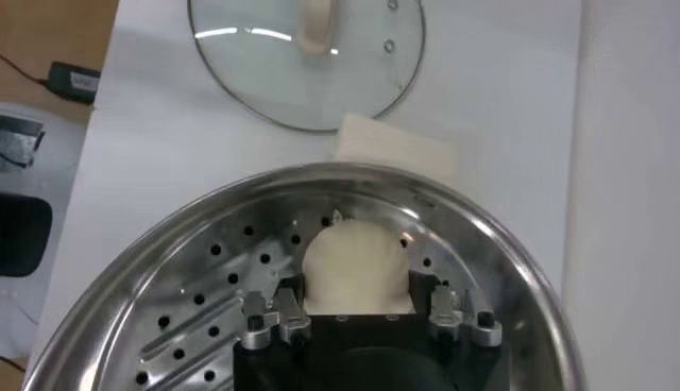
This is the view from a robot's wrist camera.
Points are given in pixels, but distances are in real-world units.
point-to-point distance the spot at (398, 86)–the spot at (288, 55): 5.2 inches
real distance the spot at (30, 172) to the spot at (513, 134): 38.1 inches
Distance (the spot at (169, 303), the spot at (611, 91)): 21.3 inches
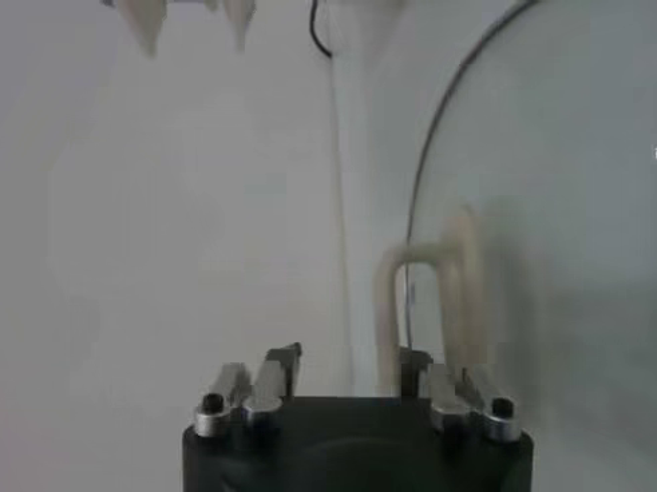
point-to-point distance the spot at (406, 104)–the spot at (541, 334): 8.7 inches
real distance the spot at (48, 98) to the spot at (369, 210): 16.8 inches
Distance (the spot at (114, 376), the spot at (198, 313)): 4.8 inches
